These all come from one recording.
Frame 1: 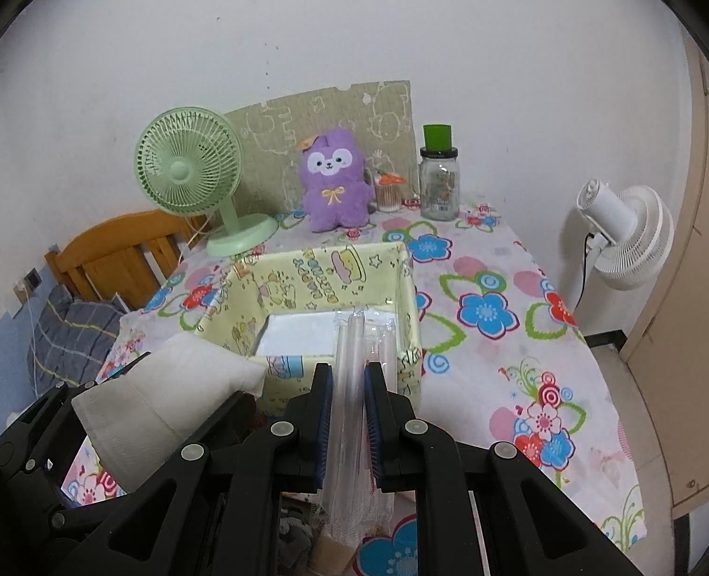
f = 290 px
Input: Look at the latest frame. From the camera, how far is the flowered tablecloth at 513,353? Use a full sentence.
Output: Looking through the camera, the flowered tablecloth at 513,353 is about 28.1cm away.
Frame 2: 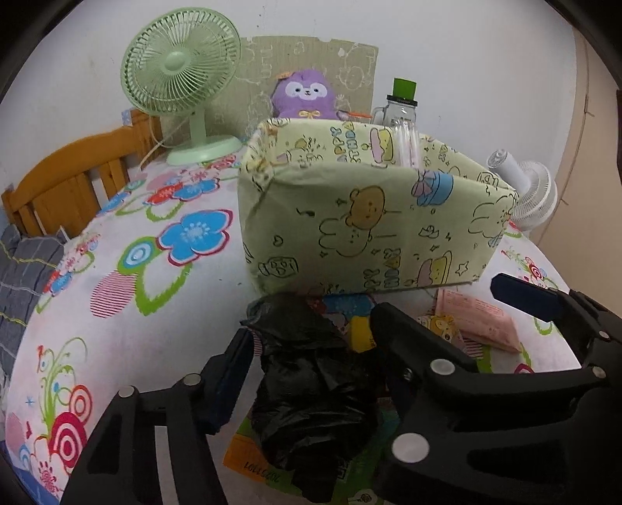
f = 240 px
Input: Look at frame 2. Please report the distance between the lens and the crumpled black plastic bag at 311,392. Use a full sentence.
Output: From the lens, the crumpled black plastic bag at 311,392 is about 7.3cm away.
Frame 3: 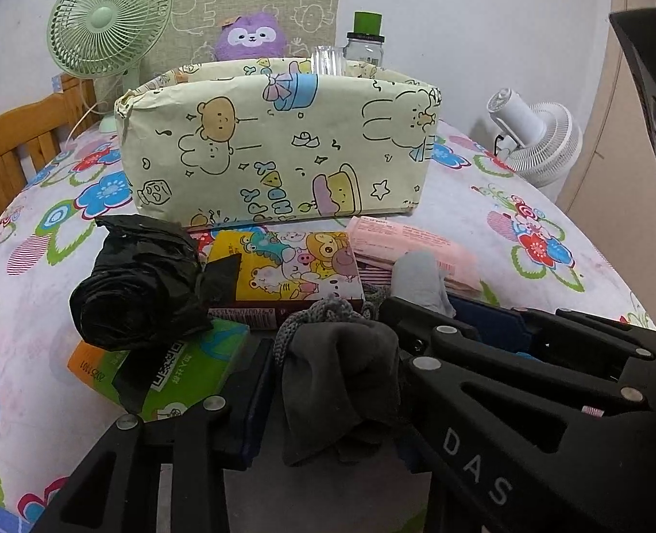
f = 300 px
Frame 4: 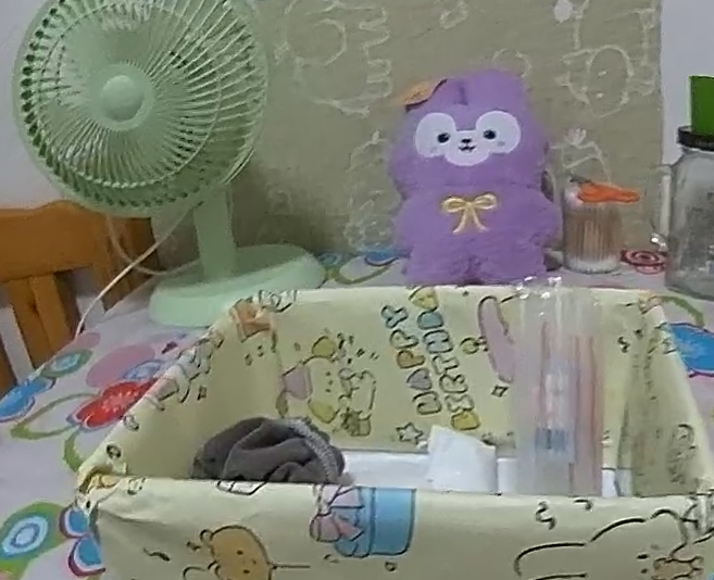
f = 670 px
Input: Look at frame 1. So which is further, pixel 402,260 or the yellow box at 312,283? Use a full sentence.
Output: Of the two, pixel 402,260 and the yellow box at 312,283, the farther is the yellow box at 312,283.
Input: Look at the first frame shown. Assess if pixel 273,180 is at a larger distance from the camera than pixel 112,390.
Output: yes
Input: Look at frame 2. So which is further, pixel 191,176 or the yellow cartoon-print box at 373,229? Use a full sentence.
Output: Of pixel 191,176 and the yellow cartoon-print box at 373,229, the one sitting further away is pixel 191,176.
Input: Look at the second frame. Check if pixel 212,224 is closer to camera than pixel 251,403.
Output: no
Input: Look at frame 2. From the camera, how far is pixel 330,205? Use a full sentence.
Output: The scene depth at pixel 330,205 is 11.1cm.
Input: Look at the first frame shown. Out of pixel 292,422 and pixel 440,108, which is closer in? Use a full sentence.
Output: Between pixel 292,422 and pixel 440,108, the lens is nearest to pixel 292,422.
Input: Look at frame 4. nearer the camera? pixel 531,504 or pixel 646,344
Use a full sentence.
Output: Between pixel 531,504 and pixel 646,344, the one closer to the camera is pixel 531,504.
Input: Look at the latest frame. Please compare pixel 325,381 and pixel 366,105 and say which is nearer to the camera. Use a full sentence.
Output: Weighing pixel 325,381 against pixel 366,105 for camera distance, the nearer is pixel 325,381.
